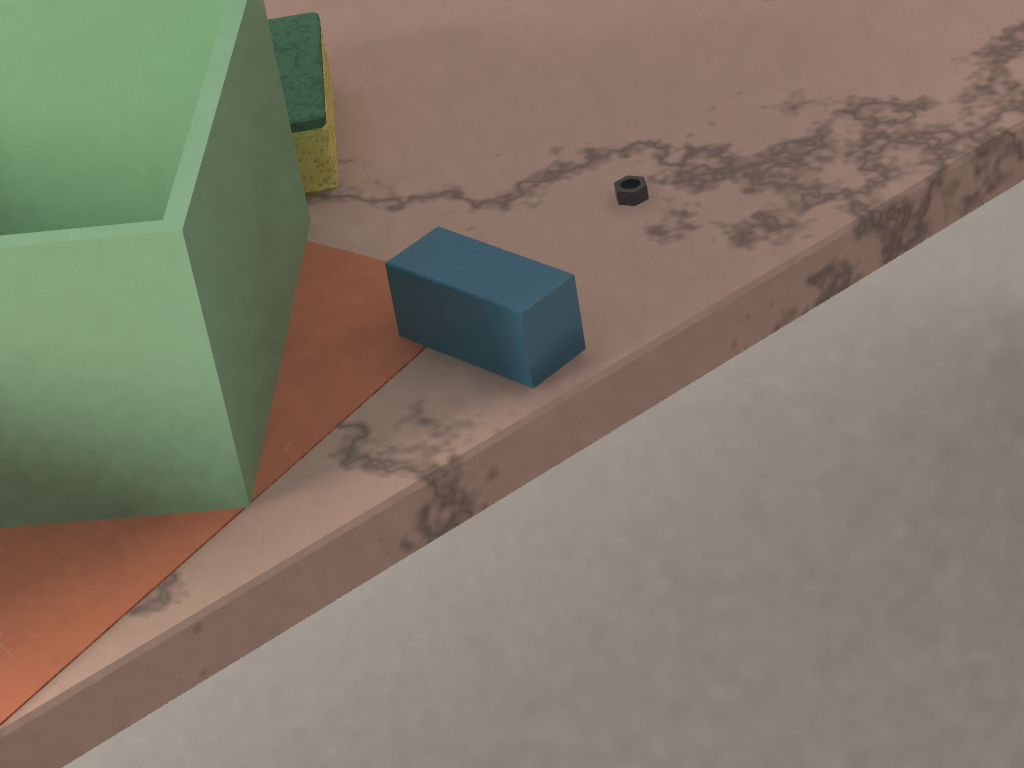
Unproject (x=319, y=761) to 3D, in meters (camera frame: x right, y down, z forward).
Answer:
(-0.133, 0.261, 1.957)

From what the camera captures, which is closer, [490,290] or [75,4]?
[490,290]

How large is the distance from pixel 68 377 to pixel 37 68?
0.198 meters

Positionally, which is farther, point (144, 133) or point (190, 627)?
point (144, 133)

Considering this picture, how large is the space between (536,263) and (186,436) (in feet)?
0.507

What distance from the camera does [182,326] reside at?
994 mm

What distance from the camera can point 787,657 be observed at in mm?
1976

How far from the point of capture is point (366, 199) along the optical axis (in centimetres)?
121.2

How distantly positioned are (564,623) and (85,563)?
40.98 inches

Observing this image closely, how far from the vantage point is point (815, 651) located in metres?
1.977

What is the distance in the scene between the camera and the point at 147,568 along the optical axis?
1017 millimetres

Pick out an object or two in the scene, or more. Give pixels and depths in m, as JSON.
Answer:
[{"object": "nut", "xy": [631, 190], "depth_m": 1.174}]

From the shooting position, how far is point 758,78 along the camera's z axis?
125.0 centimetres

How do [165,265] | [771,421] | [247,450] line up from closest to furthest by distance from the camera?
[165,265]
[247,450]
[771,421]

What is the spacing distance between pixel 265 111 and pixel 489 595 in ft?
3.255

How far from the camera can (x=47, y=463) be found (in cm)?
103.2

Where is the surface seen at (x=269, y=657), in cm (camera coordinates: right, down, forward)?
(-17.6, 19.9, 205.8)

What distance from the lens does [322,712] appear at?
1999mm
